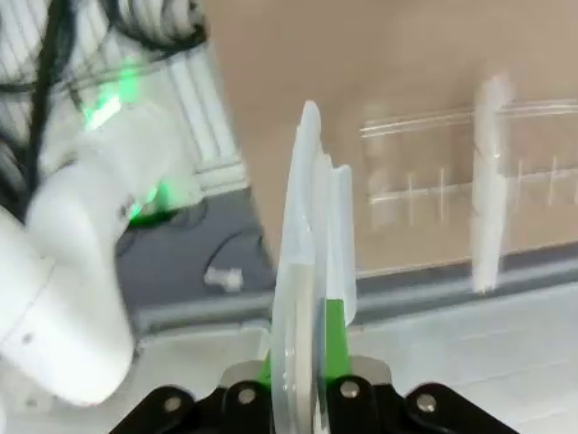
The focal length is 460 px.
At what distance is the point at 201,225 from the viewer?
1.77m

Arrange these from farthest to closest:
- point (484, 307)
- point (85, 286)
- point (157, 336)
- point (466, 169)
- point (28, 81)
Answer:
point (157, 336), point (484, 307), point (28, 81), point (466, 169), point (85, 286)

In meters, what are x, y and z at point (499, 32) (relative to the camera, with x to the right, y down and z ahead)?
(0.212, -0.192, 0.418)

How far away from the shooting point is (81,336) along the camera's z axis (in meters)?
0.42

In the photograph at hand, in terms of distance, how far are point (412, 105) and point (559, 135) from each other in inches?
7.25

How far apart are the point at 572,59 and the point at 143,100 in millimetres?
561

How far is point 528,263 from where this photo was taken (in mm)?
1729

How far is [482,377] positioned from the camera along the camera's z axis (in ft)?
5.03

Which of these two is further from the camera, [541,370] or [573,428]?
[541,370]

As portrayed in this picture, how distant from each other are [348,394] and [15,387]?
2040 mm

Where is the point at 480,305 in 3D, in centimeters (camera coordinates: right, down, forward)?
(78.3, 36.2, 177.2)

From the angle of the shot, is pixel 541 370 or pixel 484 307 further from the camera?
pixel 484 307

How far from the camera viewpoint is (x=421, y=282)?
184.8 centimetres

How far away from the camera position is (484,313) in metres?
1.74

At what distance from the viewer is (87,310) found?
1.443ft

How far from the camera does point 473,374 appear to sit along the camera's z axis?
155.4 cm

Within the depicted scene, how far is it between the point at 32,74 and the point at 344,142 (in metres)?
0.48

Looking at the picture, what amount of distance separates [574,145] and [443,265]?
0.23 metres

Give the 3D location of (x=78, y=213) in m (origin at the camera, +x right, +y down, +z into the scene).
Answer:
(-0.233, -0.006, 0.479)

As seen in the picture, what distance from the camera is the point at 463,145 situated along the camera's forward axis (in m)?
0.49

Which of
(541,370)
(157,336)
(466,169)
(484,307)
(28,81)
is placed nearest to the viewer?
(466,169)

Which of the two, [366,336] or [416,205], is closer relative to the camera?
[416,205]

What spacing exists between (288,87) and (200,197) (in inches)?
12.12
